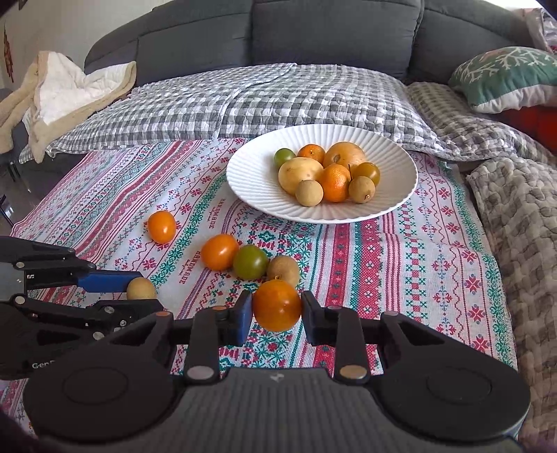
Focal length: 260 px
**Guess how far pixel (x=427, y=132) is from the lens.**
324 millimetres

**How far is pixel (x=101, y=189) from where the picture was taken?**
373 millimetres

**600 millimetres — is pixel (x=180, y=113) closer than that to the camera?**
yes

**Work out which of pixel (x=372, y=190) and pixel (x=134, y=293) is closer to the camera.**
pixel (x=134, y=293)

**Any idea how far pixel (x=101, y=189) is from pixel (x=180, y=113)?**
206 millimetres

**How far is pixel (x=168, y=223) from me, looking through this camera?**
256 millimetres

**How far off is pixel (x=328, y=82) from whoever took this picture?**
521 millimetres

